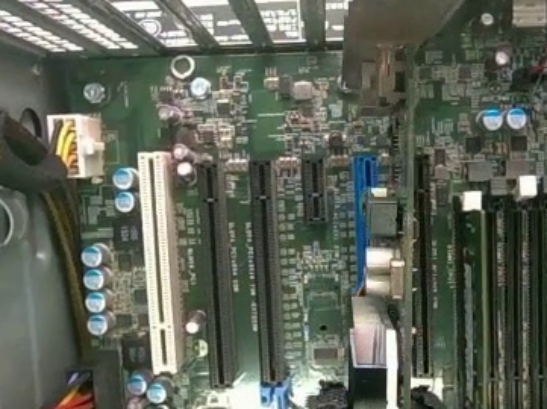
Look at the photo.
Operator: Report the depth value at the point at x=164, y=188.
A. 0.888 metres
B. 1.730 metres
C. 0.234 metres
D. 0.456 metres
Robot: C
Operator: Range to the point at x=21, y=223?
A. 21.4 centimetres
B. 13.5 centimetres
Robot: A
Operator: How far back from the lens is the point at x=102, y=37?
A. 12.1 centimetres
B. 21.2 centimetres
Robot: B
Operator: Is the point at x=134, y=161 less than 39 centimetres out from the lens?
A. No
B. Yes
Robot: B
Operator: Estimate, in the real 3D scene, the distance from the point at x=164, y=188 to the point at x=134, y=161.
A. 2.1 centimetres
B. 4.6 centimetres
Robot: A
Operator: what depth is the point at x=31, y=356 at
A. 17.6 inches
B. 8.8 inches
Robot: B
